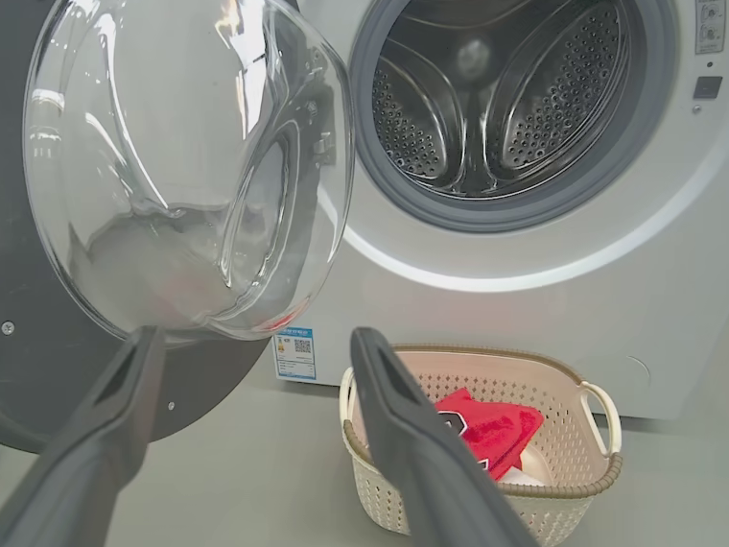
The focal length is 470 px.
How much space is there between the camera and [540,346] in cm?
71.2

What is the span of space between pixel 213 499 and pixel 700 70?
2.327 ft

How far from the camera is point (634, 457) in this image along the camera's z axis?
27.63 inches

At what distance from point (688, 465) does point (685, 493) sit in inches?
2.08

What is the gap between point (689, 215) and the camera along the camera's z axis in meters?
0.594

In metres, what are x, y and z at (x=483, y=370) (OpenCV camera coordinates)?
(0.163, 0.137, 0.693)

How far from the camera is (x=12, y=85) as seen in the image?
211 mm

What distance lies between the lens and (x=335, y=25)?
21.42 inches

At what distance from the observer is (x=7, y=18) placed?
0.202 m

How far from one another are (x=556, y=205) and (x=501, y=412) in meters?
0.258

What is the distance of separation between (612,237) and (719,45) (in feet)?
0.701

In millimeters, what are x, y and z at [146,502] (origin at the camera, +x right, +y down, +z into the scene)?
(-262, 281, 519)

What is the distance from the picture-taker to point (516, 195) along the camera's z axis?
61.9 centimetres

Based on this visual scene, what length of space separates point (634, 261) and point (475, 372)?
0.235 metres

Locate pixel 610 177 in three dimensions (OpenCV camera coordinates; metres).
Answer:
(0.276, -0.109, 0.600)

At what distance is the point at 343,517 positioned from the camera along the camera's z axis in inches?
21.95

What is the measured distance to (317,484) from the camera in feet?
1.927

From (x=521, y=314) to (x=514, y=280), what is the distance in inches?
2.24
